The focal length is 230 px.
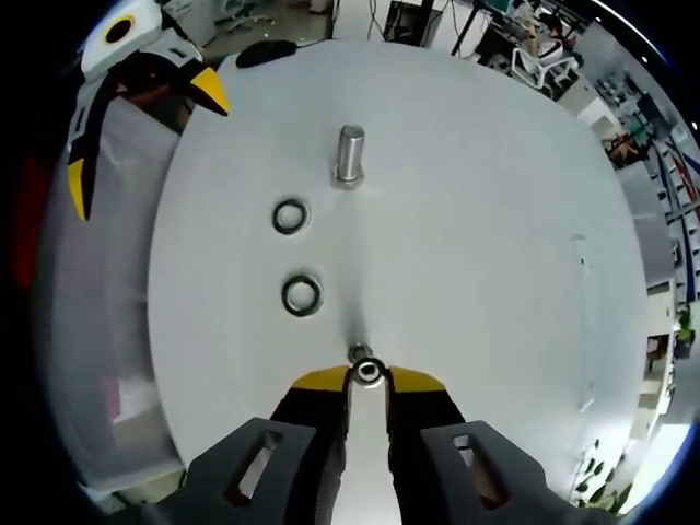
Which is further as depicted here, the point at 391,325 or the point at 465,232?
the point at 465,232

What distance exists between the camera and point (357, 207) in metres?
0.209

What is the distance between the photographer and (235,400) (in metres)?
0.161

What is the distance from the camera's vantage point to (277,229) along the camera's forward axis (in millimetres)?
196

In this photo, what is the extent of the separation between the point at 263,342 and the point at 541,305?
301mm

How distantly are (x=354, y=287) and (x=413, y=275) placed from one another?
53 millimetres

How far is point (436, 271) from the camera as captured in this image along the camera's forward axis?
0.669ft

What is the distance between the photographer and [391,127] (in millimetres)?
237

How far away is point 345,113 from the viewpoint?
23.5 centimetres

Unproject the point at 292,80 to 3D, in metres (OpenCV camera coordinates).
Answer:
(-0.096, -0.271, 0.245)

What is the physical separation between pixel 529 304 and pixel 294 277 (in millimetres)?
250

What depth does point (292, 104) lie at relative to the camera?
0.233 meters

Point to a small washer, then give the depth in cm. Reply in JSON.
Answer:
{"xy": [369, 370], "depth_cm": 12.2}

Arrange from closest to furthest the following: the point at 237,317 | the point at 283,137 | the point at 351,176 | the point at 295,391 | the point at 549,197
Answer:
1. the point at 295,391
2. the point at 237,317
3. the point at 351,176
4. the point at 283,137
5. the point at 549,197

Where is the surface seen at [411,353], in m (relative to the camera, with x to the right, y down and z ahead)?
(0.045, 0.074, 0.186)

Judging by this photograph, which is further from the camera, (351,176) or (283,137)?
(283,137)

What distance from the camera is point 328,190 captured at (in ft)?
0.689

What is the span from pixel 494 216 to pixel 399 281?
14.0 centimetres
